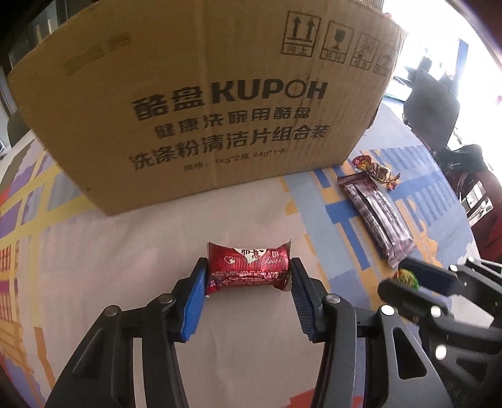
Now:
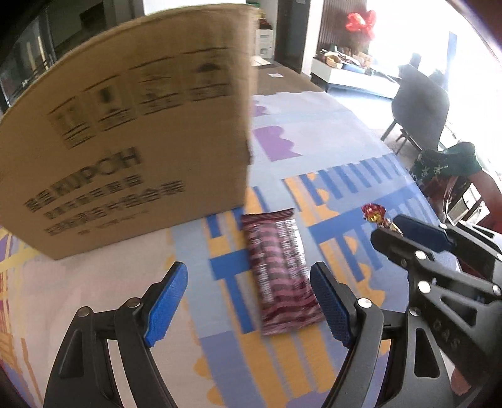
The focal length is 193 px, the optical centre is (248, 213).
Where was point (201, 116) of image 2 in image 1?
[370, 83]
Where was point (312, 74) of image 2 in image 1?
hidden
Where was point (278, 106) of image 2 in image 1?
hidden
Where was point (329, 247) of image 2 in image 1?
[401, 205]
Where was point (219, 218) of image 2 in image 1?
[325, 172]
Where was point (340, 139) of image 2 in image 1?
[387, 128]
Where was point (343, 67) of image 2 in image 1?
hidden
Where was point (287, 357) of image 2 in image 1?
hidden
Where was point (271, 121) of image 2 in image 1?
hidden
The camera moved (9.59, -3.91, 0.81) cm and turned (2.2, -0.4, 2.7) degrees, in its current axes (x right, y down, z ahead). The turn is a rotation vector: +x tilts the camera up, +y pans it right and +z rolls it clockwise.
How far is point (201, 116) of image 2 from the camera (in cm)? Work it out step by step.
Same point in image 1: (370, 83)
Lens distortion: too large to triangulate
Estimated depth ≈ 7.8 cm
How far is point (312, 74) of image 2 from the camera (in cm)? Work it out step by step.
Same point in image 1: hidden, so can't triangulate
Estimated depth ≈ 179.7 cm
